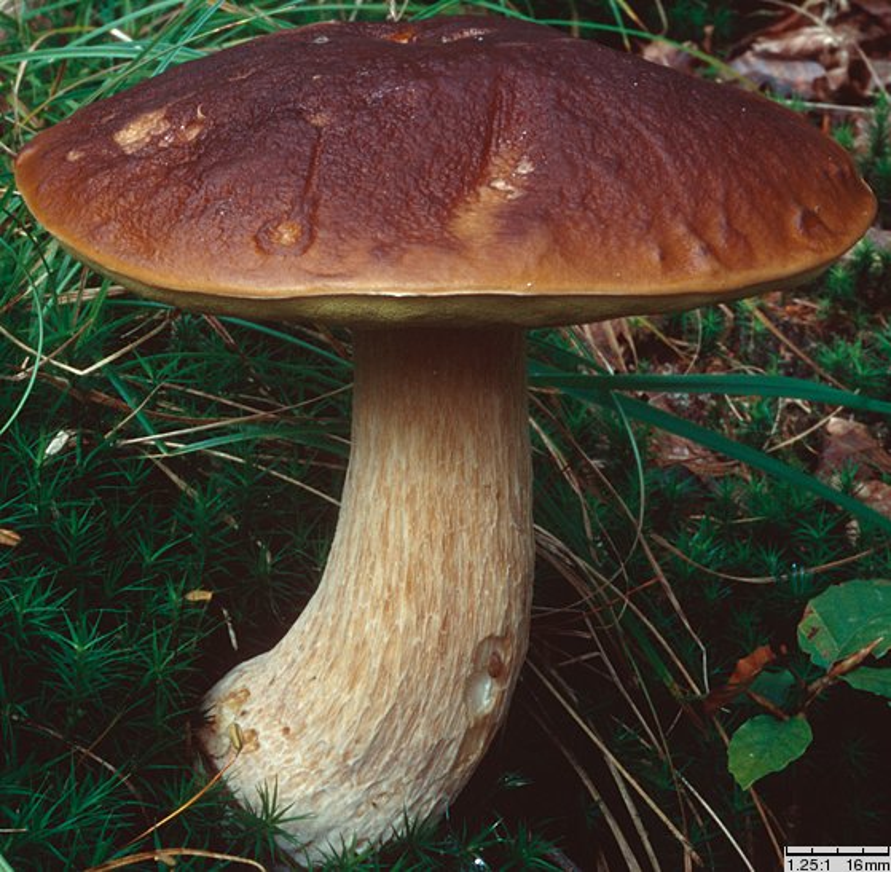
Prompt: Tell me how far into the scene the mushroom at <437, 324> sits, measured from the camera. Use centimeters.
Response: Approx. 22.6 centimeters.

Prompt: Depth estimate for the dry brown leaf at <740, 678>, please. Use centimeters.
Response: Approx. 28.6 centimeters.

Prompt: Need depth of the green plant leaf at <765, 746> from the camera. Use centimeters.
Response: Approx. 27.2 centimeters.

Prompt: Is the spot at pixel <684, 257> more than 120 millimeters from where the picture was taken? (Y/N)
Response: Y.

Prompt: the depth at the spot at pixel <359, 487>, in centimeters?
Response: Approx. 27.1 centimeters.

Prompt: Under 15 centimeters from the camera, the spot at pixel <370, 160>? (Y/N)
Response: N.

